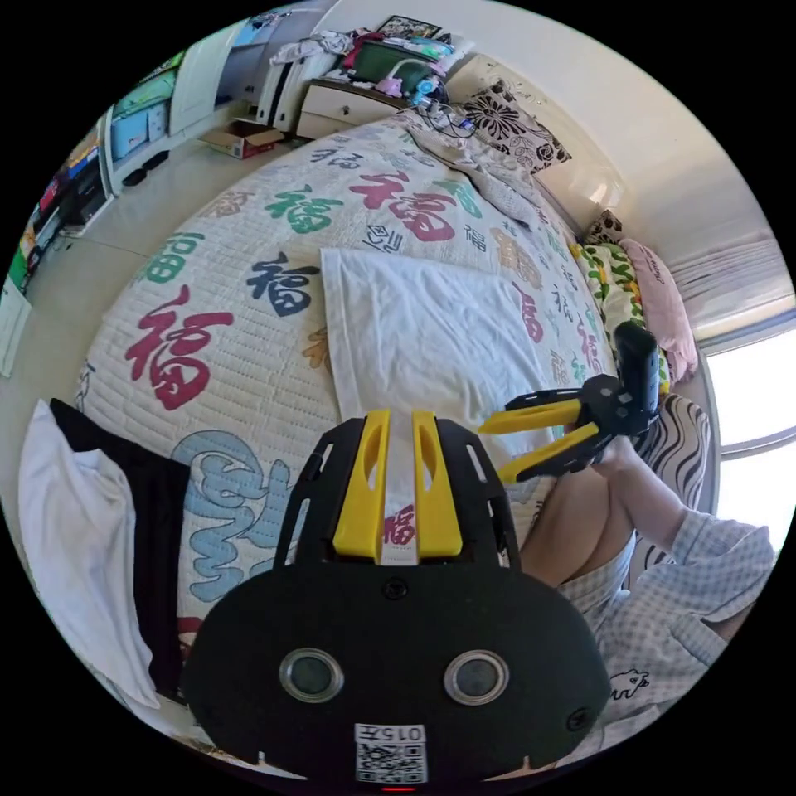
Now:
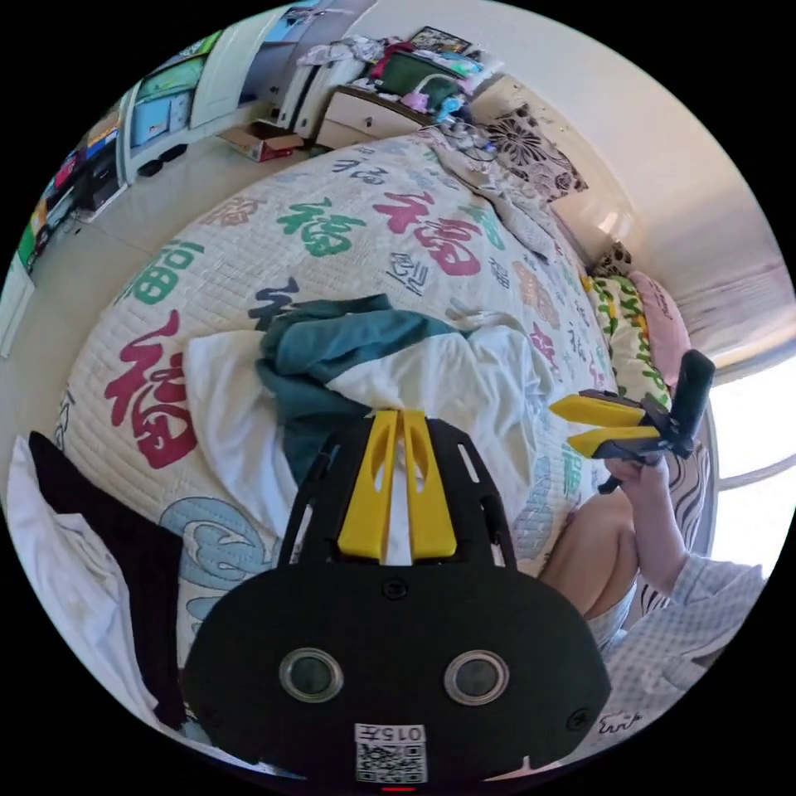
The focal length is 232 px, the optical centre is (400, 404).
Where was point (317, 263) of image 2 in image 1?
[302, 239]
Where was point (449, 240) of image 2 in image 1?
[423, 211]
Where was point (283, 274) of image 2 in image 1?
[274, 250]
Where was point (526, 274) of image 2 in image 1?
[506, 239]
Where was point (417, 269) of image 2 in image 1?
[392, 237]
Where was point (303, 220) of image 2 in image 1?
[288, 206]
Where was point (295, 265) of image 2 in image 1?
[284, 242]
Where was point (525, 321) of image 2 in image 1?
[503, 281]
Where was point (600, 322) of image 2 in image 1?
[591, 287]
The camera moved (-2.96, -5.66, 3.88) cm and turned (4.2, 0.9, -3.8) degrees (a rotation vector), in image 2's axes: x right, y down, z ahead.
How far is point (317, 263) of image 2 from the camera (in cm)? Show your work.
Match in image 1: (302, 239)
Lens distortion: too large to triangulate
Depth: about 26.3 cm
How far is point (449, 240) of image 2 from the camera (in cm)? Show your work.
Match in image 1: (423, 211)
Lens distortion: too large to triangulate
Depth: about 40.5 cm
